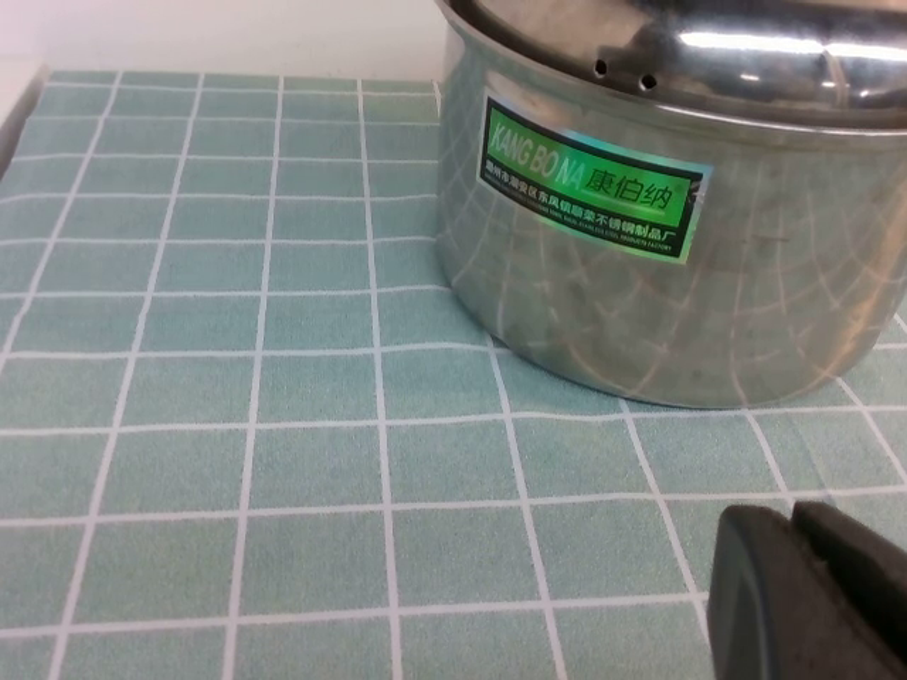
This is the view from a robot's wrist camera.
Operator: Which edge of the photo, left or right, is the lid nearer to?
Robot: right
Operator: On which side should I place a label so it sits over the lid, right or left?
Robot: right
